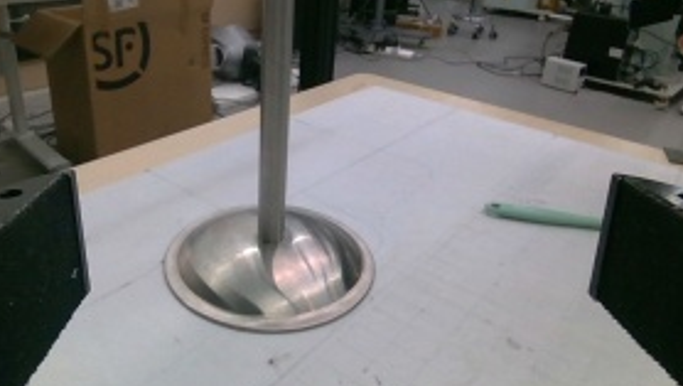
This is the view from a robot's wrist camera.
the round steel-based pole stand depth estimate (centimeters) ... 37
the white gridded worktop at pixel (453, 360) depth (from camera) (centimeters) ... 32
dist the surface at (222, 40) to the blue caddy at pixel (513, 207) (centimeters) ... not found
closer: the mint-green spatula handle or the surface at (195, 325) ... surface at (195, 325)
